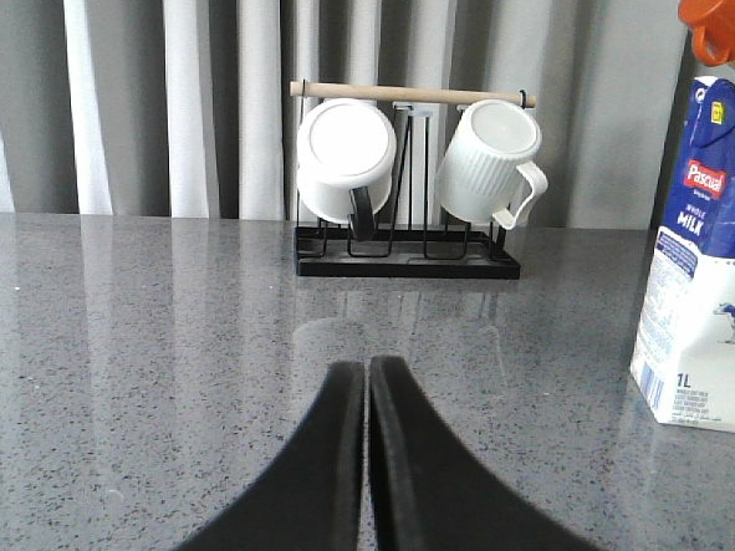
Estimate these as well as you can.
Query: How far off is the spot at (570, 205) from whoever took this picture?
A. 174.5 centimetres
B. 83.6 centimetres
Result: B. 83.6 centimetres
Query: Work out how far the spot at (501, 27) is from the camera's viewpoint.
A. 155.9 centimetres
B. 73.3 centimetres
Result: B. 73.3 centimetres
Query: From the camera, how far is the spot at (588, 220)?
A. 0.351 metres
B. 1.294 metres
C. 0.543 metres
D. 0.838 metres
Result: D. 0.838 metres
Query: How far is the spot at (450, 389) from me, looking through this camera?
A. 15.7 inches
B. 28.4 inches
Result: A. 15.7 inches
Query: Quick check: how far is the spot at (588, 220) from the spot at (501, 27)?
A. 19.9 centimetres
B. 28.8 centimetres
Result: B. 28.8 centimetres
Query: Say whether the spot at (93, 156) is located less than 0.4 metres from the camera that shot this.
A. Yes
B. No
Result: B. No
